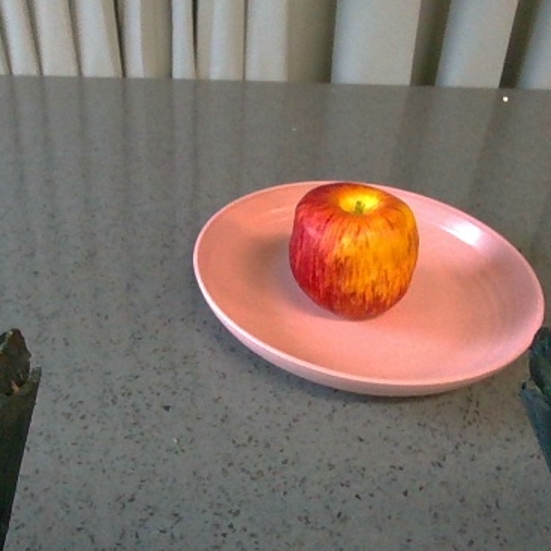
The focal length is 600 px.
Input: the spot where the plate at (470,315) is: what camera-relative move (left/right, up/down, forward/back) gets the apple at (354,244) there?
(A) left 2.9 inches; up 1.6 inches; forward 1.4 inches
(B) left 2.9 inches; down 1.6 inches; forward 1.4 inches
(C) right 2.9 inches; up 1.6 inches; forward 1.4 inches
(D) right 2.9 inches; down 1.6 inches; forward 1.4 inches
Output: D
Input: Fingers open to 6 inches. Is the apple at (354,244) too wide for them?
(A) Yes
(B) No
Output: B
